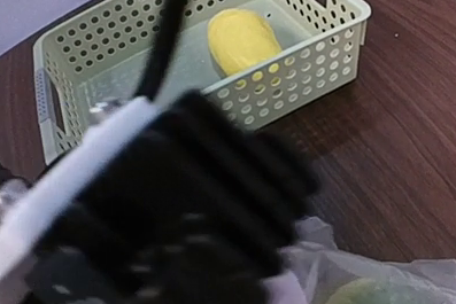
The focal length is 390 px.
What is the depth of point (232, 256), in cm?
4.3
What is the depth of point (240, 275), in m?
0.044
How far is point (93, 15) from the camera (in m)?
0.378
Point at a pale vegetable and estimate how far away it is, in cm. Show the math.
Position in the image: (242, 40)
Edge pixels: (210, 51), (267, 25)
Size in pixels = √((267 − 210)² + (51 − 25)²) = 63 px
True size ≈ 6.1 cm
Depth = focal length × true size ÷ size in pixels = 390 × 6.1 ÷ 63 = 37.8 cm
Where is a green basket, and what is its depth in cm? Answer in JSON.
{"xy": [90, 57], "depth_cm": 40.9}
